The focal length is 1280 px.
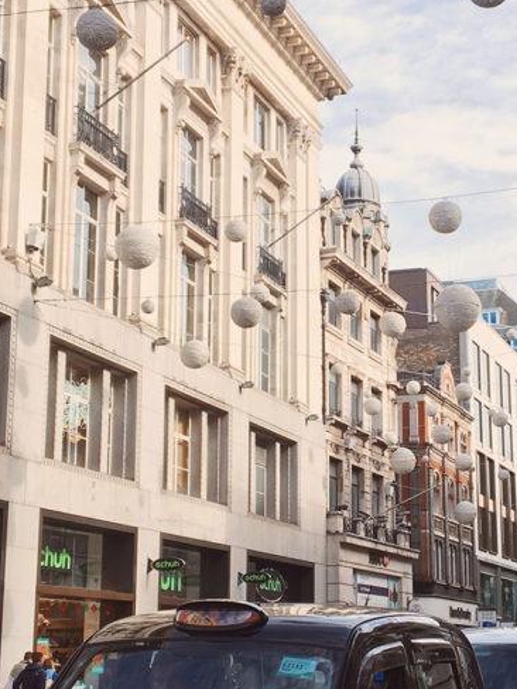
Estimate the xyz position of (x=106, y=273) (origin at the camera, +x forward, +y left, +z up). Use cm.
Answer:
(3158, 367, 171)

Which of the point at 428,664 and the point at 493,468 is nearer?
the point at 428,664

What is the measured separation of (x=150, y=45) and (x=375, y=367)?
816 inches

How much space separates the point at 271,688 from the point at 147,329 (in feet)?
91.6

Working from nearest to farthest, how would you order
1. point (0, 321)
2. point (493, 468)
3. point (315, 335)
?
1. point (0, 321)
2. point (315, 335)
3. point (493, 468)

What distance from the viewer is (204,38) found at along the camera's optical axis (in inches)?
1526

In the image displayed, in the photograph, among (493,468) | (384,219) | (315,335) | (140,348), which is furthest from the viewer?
(493,468)

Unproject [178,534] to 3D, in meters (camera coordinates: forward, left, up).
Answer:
(33.36, 2.08, -4.96)

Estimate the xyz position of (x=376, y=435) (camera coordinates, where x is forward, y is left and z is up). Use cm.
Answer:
(5048, -466, -360)

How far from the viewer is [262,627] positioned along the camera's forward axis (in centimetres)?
526

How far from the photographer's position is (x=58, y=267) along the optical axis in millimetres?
29341

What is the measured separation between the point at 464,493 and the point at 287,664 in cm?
5853

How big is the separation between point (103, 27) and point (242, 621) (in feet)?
41.9

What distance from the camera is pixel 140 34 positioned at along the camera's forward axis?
113 feet

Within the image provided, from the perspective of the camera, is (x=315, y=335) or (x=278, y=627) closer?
(x=278, y=627)

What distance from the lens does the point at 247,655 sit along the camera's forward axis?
513 centimetres

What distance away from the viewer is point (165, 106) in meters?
35.9

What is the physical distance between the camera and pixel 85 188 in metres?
31.4

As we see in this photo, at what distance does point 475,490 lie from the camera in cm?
6466

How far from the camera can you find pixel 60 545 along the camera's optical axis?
28812 millimetres

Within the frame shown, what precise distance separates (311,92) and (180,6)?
415 inches

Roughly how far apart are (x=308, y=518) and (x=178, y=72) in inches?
586

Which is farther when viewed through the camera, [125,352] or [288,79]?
[288,79]
